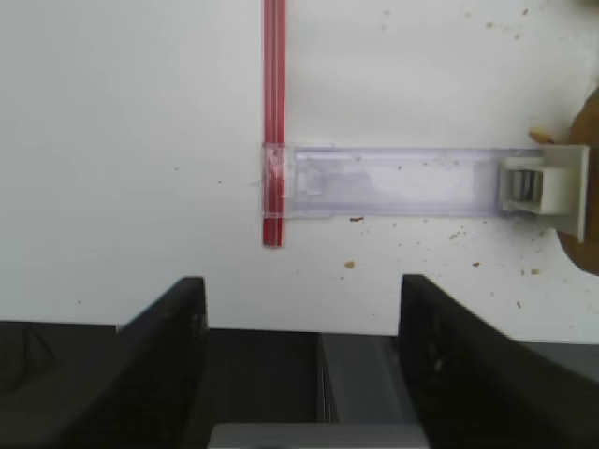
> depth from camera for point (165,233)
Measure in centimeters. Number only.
25.0
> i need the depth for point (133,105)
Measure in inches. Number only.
9.5
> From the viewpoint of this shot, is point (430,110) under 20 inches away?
Yes.
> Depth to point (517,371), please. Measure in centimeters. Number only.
7.2
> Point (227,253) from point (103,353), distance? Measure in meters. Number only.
0.170
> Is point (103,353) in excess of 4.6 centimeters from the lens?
Yes.
